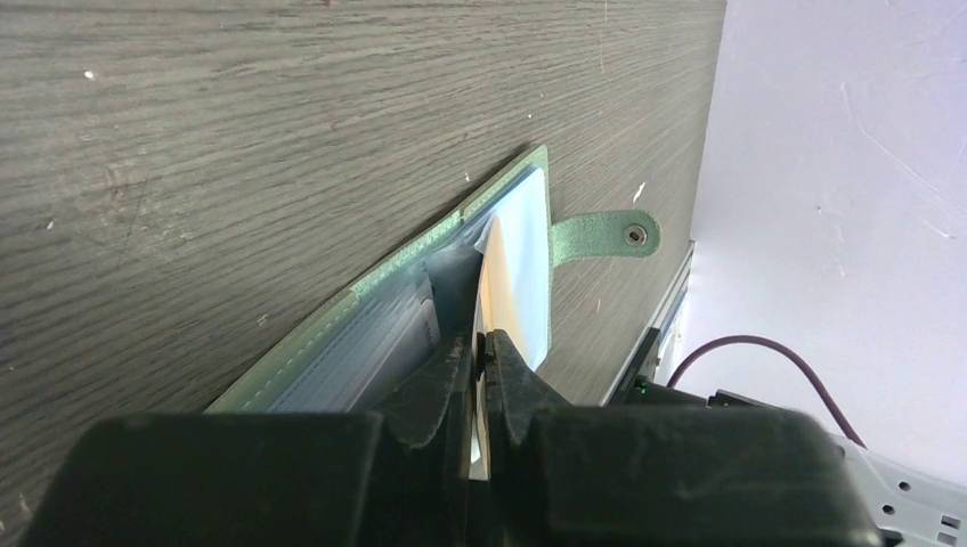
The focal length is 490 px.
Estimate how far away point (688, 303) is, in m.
0.697
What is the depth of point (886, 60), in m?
0.475
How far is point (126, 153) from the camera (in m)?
0.072
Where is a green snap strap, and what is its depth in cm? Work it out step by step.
Location: (616, 233)
Opposite edges: (603, 212), (607, 256)
Apparent size = √((607 − 603)² + (256 − 212)²) = 44 px
True size ≈ 2.0 cm
Distance = focal length × true size / apparent size = 490 × 2.0 / 44 = 22.3 cm
